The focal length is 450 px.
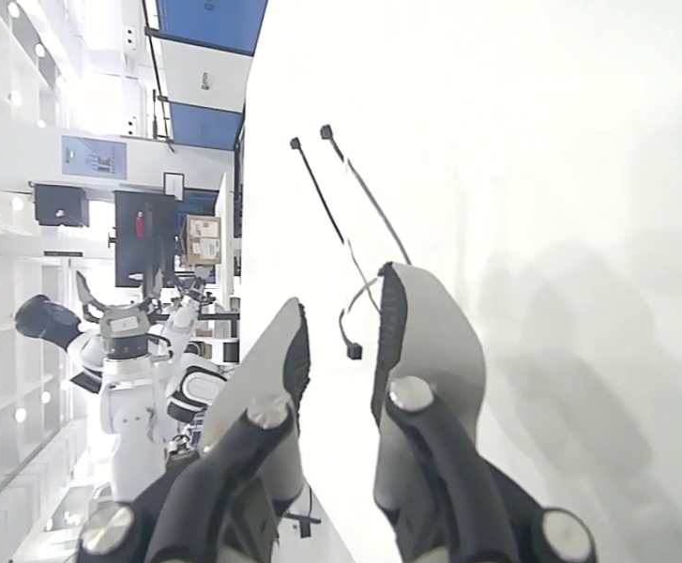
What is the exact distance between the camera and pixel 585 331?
0.337 feet

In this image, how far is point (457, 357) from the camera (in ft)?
0.29

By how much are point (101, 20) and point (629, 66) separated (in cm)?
771.5

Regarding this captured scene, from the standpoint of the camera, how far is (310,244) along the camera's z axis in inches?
14.50

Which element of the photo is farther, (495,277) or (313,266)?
(313,266)

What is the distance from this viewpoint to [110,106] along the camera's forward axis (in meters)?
6.26

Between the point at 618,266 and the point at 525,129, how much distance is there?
5.2 centimetres

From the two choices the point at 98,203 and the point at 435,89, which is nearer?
the point at 435,89

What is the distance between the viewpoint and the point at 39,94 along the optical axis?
6.25 m

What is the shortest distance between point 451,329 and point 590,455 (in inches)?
1.89

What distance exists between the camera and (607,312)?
0.10 metres

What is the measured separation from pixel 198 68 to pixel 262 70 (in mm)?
4248

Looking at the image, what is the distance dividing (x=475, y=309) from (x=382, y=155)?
0.12 m

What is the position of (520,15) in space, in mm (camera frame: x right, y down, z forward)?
(55, -80, 132)

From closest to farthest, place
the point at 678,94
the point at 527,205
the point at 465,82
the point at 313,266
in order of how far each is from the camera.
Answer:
the point at 678,94 → the point at 527,205 → the point at 465,82 → the point at 313,266

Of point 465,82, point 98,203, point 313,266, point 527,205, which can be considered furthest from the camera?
point 98,203

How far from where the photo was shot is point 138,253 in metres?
4.42

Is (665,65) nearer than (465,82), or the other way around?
(665,65)

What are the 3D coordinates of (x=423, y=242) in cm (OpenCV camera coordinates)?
(3.7, -1.6, 18.2)

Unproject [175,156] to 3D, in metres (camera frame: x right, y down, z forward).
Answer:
(-2.076, -1.605, 5.555)

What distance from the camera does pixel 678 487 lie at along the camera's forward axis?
81 mm

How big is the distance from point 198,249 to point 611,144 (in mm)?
2240

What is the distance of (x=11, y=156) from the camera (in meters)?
5.00
